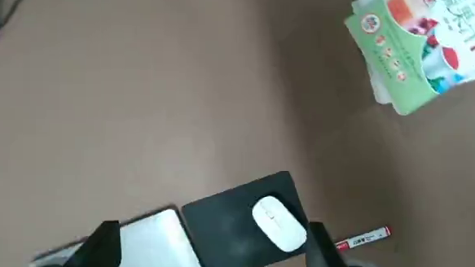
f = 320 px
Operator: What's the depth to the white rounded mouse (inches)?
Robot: 21.6 in
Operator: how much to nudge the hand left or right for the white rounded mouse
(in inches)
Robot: 3.0 in to the right
